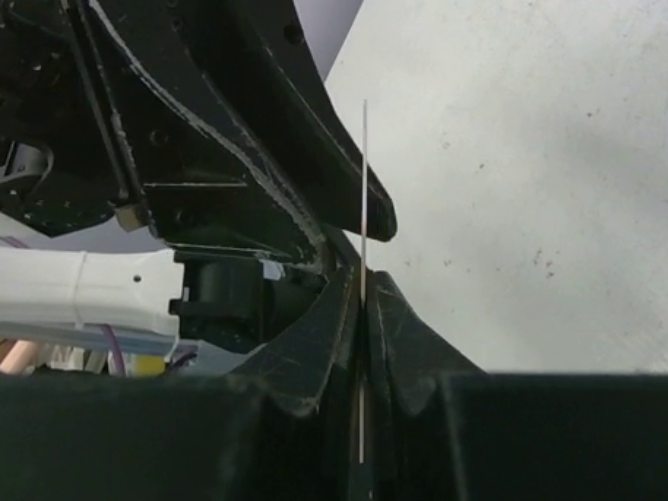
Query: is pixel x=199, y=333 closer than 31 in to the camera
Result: Yes.
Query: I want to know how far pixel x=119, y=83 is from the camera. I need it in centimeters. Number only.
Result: 18.8
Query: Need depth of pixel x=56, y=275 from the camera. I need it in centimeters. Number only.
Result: 48.2
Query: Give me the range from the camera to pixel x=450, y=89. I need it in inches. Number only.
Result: 19.4
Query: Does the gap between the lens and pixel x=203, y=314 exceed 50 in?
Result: No.
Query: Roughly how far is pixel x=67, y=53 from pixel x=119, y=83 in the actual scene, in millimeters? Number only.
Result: 78
